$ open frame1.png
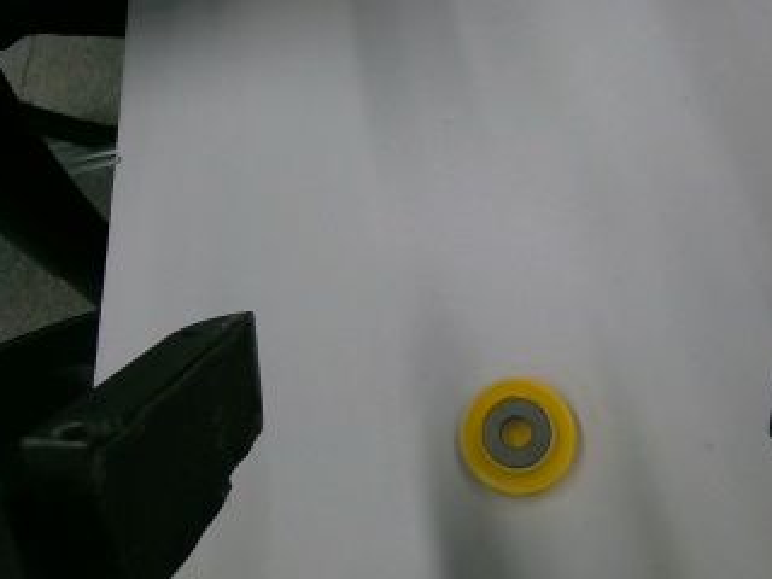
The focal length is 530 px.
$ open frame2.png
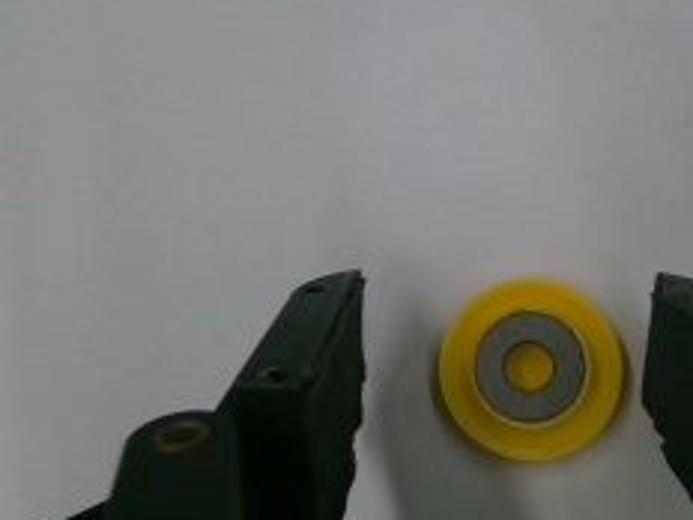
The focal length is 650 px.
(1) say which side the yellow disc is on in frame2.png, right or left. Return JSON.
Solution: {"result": "right"}
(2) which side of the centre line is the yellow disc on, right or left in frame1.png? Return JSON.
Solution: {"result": "right"}
